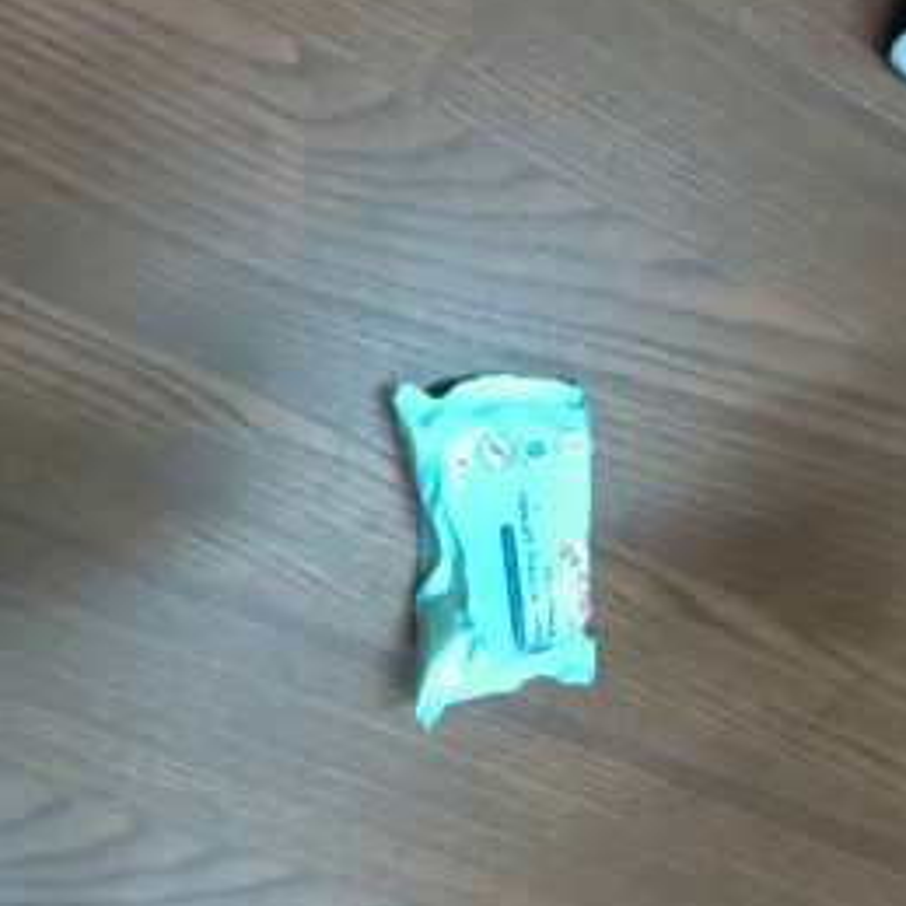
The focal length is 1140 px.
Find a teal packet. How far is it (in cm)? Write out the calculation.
Location: (498, 439)
Endpoints: (491, 376), (513, 686)
Span in pixels = √((513 − 491)² + (686 − 376)²) = 311 px
Actual span ≈ 11.6 cm
Depth = focal length × actual span / span in pixels = 1140 × 11.6 / 311 = 42.5 cm
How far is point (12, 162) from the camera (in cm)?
39.1
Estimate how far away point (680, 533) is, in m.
0.468
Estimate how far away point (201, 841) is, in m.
0.422
